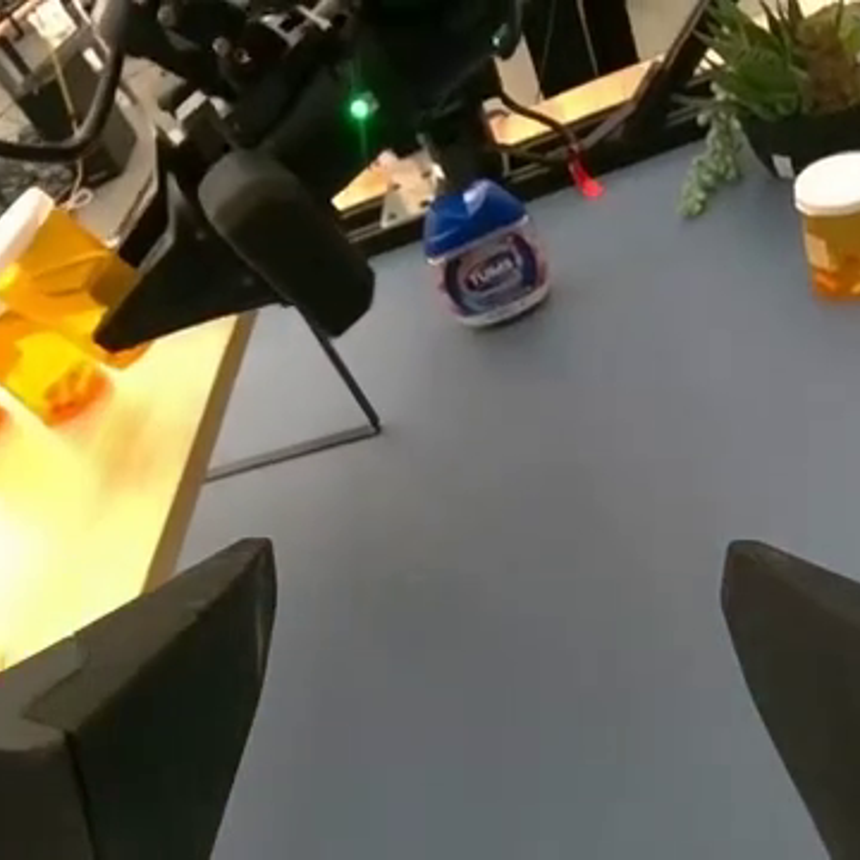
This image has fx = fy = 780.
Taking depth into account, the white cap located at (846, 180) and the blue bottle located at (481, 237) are 8 in apart.
